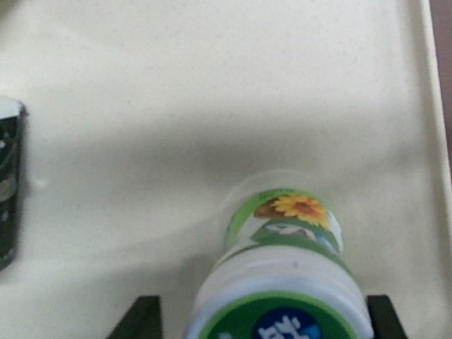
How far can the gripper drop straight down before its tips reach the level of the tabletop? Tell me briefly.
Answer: The drop is 5 centimeters.
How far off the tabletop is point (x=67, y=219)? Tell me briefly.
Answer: It's 0 centimeters up.
